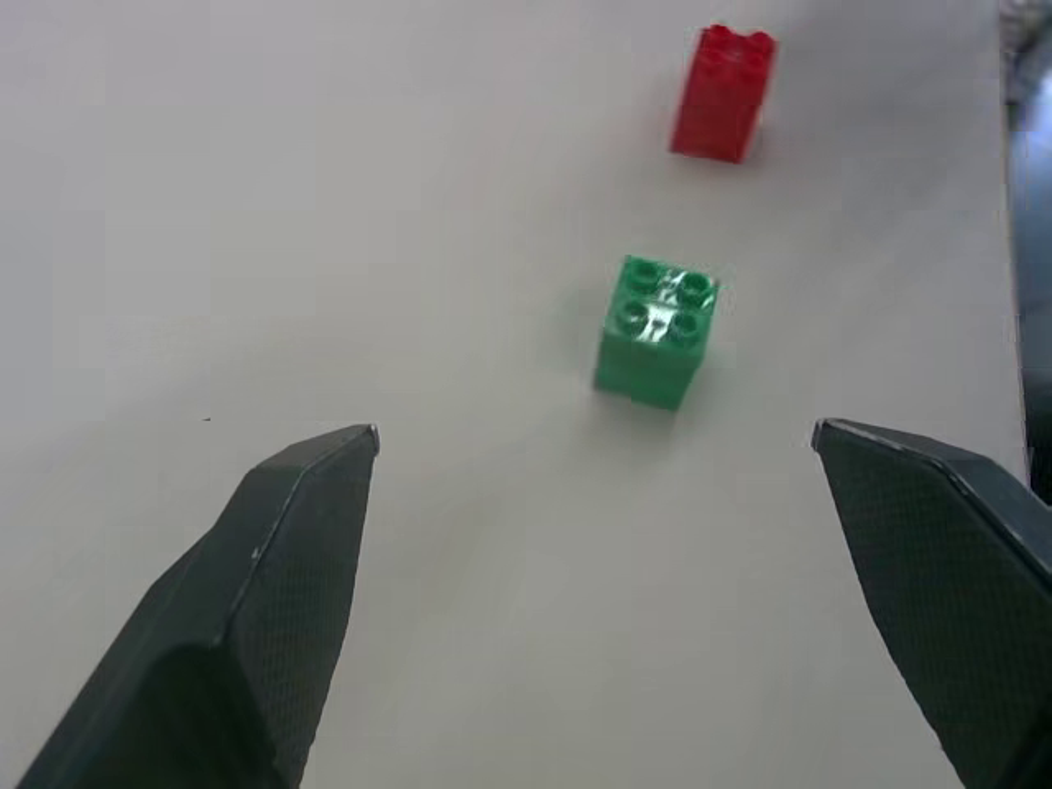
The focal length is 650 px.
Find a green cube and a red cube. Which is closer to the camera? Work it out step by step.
Green cube: pixel (656, 332), depth ≈ 19.7 cm
Red cube: pixel (722, 91), depth ≈ 25.6 cm
Depths: 19.7 < 25.6
Closer: green cube
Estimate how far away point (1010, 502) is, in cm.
6.7
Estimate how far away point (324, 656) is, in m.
0.076
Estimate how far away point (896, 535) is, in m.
0.080
